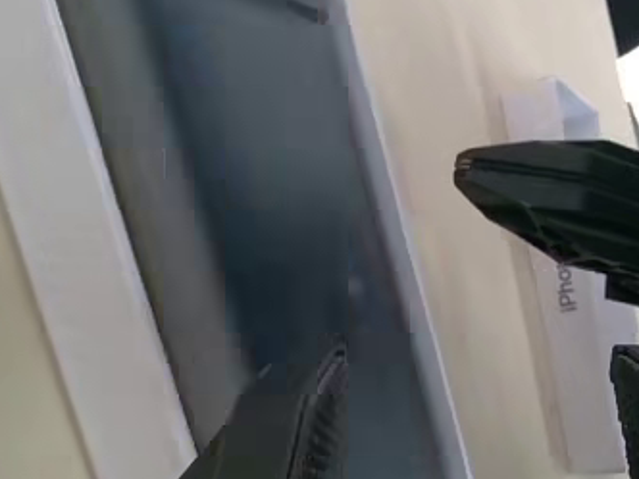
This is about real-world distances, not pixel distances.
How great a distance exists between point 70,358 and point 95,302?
1.0cm

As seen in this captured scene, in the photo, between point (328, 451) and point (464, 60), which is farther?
point (464, 60)

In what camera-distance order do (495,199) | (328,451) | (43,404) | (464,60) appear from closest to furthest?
(328,451) < (43,404) < (495,199) < (464,60)

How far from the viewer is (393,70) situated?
27.6 cm

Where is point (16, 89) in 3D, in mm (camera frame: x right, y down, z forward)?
(-48, -24, 130)

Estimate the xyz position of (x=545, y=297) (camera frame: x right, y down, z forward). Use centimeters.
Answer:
(10.9, 2.8, 35.5)

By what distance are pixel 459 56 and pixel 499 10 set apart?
0.079 meters

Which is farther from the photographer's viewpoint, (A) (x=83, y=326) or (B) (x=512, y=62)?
(B) (x=512, y=62)

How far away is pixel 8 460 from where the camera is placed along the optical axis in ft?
0.398

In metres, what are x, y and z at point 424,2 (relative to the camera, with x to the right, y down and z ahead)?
(0.043, -0.096, 0.315)

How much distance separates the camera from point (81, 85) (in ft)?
0.431

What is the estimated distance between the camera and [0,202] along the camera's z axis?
130mm

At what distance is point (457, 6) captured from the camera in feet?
1.131

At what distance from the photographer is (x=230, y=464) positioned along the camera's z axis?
71mm

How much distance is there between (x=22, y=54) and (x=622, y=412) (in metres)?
0.107

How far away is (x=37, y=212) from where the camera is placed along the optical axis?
129 mm

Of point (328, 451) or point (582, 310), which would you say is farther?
point (582, 310)

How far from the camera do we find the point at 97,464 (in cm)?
13.0

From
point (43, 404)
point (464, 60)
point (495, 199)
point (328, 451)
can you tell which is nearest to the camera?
point (328, 451)

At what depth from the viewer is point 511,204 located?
0.616 ft

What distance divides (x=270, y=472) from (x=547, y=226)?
13.9 centimetres

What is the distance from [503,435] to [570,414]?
3.15 inches
